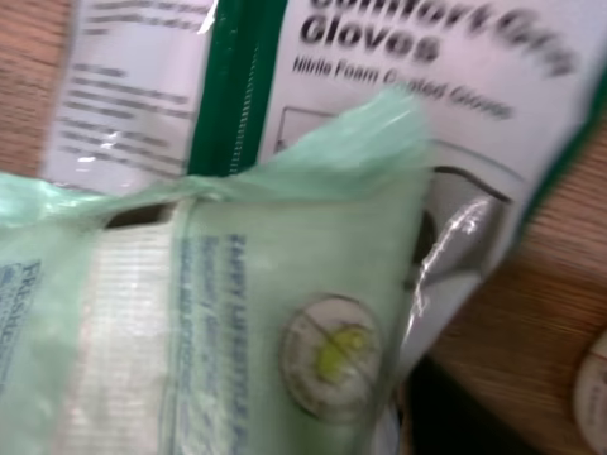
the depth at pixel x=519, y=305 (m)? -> 0.16 meters.
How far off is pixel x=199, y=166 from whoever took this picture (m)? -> 0.12 meters.
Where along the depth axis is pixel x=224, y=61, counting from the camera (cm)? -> 12 centimeters.
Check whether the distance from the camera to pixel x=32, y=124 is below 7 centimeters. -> No.
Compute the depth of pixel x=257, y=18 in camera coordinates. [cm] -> 12 centimeters.
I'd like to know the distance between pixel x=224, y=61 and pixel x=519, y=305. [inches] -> 5 inches.
